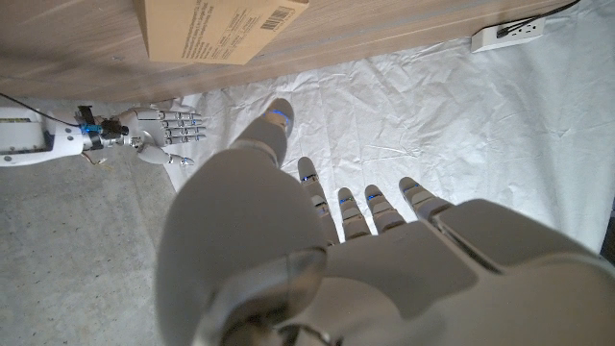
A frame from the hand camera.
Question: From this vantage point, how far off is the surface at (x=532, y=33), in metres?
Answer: The camera sees the surface at (x=532, y=33) at a depth of 0.570m.

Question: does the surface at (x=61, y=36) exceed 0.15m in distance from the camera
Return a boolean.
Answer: true

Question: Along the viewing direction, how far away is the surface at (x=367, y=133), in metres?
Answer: By my estimate, the surface at (x=367, y=133) is 0.801m from the camera.

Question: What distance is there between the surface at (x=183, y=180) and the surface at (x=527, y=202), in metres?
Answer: The vector from the surface at (x=183, y=180) to the surface at (x=527, y=202) has a length of 1.428m.

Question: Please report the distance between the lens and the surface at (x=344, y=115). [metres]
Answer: In camera coordinates, the surface at (x=344, y=115) has a depth of 0.811m.

